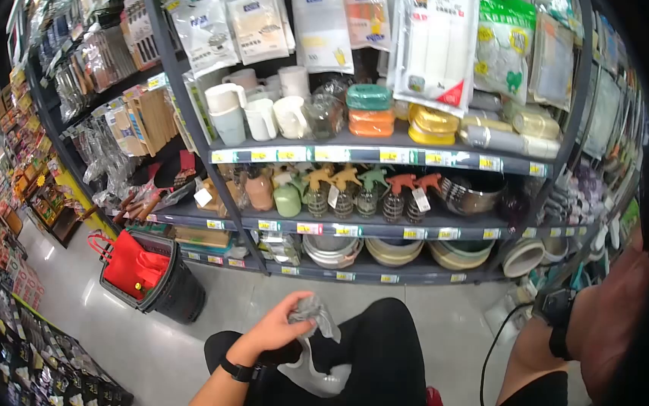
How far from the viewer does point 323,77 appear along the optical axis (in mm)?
739

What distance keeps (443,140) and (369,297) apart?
81.3 cm

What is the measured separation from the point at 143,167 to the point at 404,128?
149.8 cm

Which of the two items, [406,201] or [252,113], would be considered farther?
[406,201]

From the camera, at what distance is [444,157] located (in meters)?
0.567

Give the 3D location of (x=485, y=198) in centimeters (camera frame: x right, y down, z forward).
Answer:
(59.9, -1.5, 71.4)

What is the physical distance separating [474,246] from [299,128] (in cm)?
90.9

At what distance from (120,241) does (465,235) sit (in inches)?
64.42

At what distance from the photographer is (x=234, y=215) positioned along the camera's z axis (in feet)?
2.878

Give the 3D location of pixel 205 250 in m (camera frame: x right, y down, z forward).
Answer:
(-0.706, 0.287, 1.239)

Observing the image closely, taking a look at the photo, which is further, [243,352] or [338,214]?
[338,214]

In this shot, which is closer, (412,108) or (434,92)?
(434,92)

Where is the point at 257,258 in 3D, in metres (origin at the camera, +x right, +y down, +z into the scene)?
(-0.341, 0.287, 1.141)

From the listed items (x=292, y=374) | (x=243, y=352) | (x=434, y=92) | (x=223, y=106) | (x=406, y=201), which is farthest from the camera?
(x=292, y=374)

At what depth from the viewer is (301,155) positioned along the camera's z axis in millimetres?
618

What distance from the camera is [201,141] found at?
0.638 metres

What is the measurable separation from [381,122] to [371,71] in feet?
0.871

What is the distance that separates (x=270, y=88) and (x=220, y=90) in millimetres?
222

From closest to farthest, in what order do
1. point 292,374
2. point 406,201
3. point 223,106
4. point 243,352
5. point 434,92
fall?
point 243,352, point 434,92, point 223,106, point 406,201, point 292,374

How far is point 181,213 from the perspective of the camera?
997 mm

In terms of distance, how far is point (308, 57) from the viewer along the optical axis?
57.8 centimetres

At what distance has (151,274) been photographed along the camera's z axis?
894 mm

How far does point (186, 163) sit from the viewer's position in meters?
1.123
